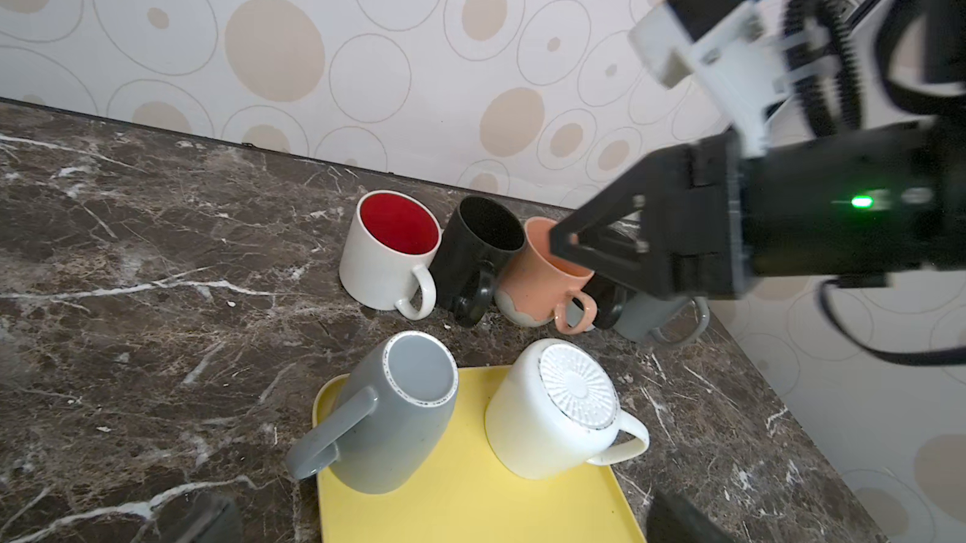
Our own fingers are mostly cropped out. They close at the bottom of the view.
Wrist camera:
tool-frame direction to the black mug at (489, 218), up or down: Down
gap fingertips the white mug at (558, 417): 22.7 centimeters
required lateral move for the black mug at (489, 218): Right
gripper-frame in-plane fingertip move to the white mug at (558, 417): Right 8.6 centimeters, down 12.7 centimeters
